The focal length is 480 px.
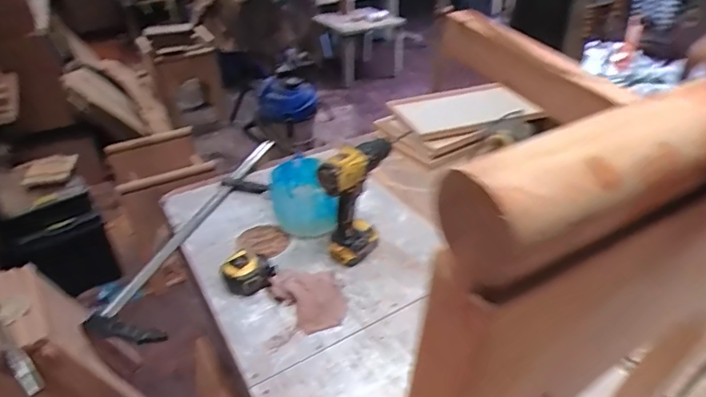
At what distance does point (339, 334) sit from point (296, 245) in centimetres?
26.7

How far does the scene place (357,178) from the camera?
2.741 ft

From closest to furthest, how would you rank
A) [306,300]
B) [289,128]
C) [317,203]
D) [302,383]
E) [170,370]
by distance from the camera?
[302,383]
[306,300]
[317,203]
[170,370]
[289,128]

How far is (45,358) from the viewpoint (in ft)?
4.154

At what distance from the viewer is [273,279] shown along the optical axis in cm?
88.6

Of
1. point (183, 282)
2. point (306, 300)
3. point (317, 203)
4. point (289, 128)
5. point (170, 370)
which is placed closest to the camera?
point (306, 300)

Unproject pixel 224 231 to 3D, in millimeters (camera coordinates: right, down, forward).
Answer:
(-286, 74, 1058)

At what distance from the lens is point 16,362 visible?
119.0cm

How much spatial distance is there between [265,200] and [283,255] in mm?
239

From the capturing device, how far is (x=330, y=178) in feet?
2.650

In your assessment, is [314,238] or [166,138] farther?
[166,138]

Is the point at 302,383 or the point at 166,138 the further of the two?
the point at 166,138

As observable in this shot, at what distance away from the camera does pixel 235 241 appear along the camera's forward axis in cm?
104.1

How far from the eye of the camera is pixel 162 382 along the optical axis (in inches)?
75.85

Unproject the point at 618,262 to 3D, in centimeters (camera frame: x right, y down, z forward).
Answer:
(10.1, 2.4, 18.1)

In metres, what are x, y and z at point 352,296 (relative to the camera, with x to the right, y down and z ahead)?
(-0.001, 0.178, 0.863)

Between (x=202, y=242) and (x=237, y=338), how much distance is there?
285 millimetres

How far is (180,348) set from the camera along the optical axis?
70.76 inches

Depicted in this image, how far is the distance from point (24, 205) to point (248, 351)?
1.985 metres

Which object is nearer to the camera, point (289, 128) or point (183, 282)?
point (183, 282)

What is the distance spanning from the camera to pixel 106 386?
1465mm

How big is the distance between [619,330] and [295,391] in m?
0.569

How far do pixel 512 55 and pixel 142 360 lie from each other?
1738mm
